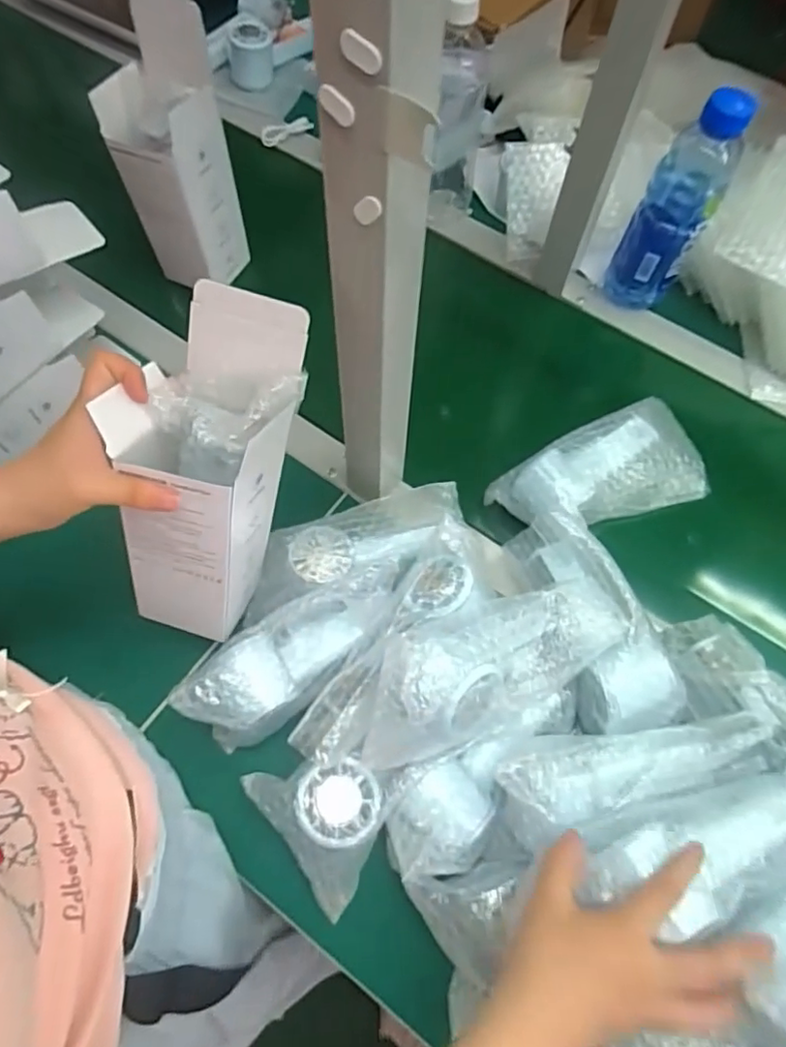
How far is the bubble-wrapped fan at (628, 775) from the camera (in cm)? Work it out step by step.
Edge pixels: (502, 820), (757, 715)
Physical span ~ 19.1 cm
Apparent span = sqrt((757 - 502)**2 + (820 - 715)**2) = 276 px
Focal length ~ 600 px
Distance from the camera = focal length * physical span / apparent span = 600 * 19.1 / 276 = 41.5 cm
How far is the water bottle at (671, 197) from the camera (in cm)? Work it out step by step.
Edge pixels: (738, 87), (626, 307)
Physical span ~ 25.0 cm
Apparent span = sqrt((738 - 626)**2 + (307 - 87)**2) = 247 px
Distance from the camera = focal length * physical span / apparent span = 600 * 25.0 / 247 = 60.7 cm
